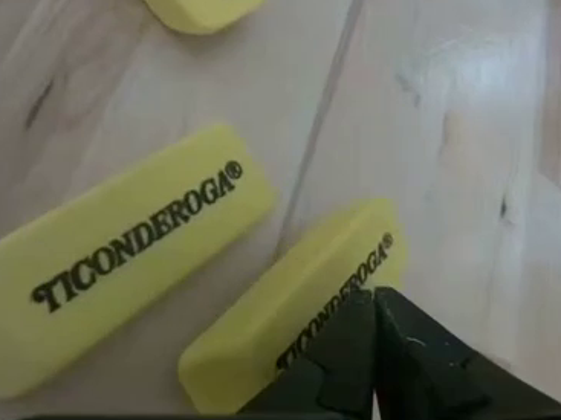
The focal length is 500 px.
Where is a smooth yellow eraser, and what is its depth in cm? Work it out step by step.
Location: (35, 298)
Opposite edges: (66, 206), (136, 312)
Apparent size = √((136 − 66)² + (312 − 206)²) = 127 px
Physical size ≈ 2.0 cm
Distance = focal length × physical size ÷ apparent size = 500 × 2.0 ÷ 127 = 7.9 cm
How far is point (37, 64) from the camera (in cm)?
8.5
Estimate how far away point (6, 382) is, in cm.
7.0
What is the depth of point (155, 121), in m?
0.098
